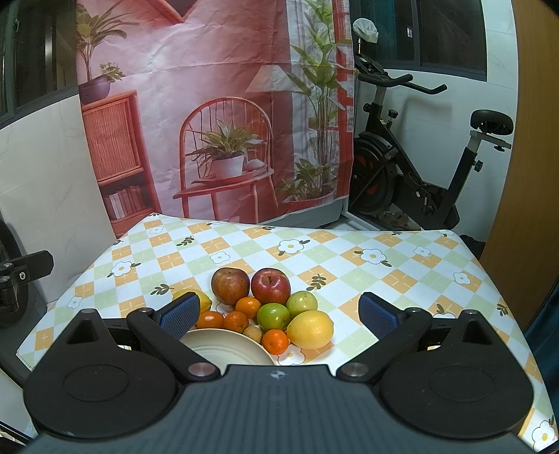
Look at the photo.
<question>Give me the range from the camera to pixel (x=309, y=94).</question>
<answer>43.0 inches</answer>
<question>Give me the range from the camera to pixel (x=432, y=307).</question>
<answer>15.1 inches</answer>
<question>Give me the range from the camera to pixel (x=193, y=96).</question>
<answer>33.2 inches</answer>
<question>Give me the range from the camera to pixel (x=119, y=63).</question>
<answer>25.0 inches</answer>
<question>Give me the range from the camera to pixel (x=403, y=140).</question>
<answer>56.7 inches</answer>
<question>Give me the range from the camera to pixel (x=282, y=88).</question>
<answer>40.0 inches</answer>
